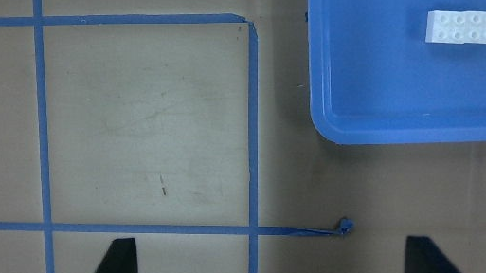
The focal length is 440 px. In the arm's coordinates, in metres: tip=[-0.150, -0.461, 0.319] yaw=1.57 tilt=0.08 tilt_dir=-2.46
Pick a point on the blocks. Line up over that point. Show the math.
Blocks: pixel (463, 26)
Where the gripper would land: (267, 119)
Gap right in the image ≈ 0.200 m
Gap up in the image ≈ 0.097 m
Image right, in the arm's axes = (cos(yaw), sin(yaw)) = (cos(1.57), sin(1.57)) = (0.001, 1.000)
Image up, in the arm's axes = (-sin(yaw), cos(yaw)) = (-1.000, 0.001)
Move = gap right · image right + gap up · image up = 0.200 · (0.001, 1.000) + 0.097 · (-1.000, 0.001) = (-0.097, 0.200) m
Goal = tip + move = (-0.150, -0.461) + (-0.097, 0.200) = (-0.247, -0.261) m
Length of the move = √((-0.097)² + 0.200²) = 0.222 m
Already lined up (within 0.02 m)? 0.222 ≥ 0.02, so no
